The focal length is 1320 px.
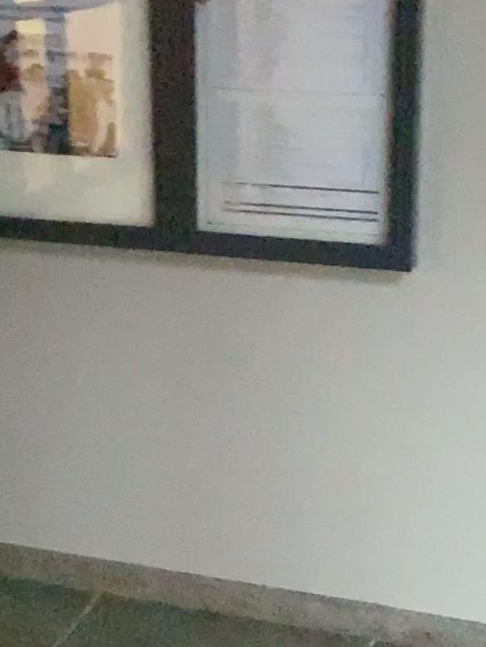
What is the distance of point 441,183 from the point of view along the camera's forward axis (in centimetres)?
273

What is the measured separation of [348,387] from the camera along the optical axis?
2.94 m

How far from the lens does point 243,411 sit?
3037mm

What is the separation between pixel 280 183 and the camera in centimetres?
284

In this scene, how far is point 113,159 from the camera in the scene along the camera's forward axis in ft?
9.66

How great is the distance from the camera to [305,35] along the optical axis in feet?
8.93
